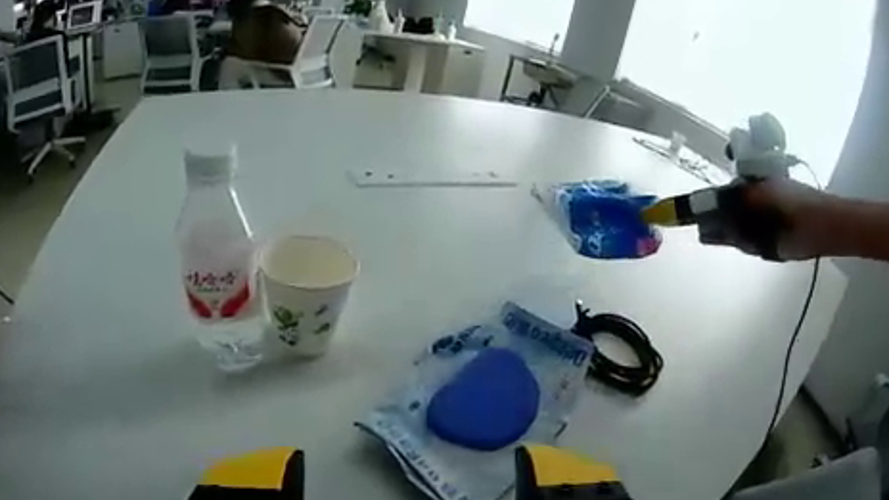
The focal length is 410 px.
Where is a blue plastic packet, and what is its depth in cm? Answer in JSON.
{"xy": [596, 215], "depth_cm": 38.0}
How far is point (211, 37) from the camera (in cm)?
239.8
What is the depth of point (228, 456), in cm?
23.8
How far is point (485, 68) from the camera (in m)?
3.68
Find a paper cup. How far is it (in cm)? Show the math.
Position in the image: (307, 269)
Opposite edges: (280, 342), (319, 236)
Apparent size = sqrt((319 - 280)^2 + (342 - 236)^2) = 113 px
Real size ≈ 9.0 cm
Depth = focal length * real size / apparent size = 410 * 9.0 / 113 = 32.7 cm
